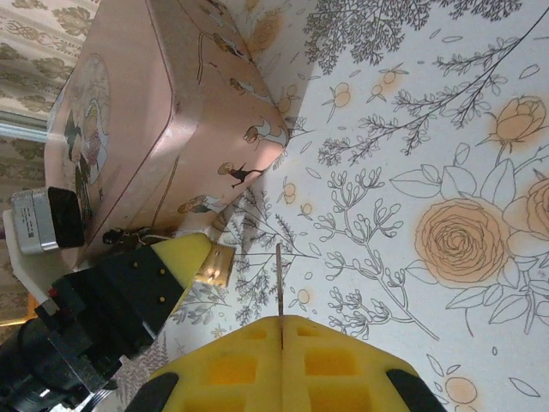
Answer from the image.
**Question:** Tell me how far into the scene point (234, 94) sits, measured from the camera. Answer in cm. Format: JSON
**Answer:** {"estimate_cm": 20.2}

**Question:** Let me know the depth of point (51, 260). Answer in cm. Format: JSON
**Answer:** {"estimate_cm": 20.6}

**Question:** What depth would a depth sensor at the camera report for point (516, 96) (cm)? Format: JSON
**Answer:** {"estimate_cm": 14.0}

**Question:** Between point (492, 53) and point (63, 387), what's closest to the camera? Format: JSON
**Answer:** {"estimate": "point (492, 53)"}

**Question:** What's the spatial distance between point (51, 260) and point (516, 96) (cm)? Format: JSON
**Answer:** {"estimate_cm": 26.4}

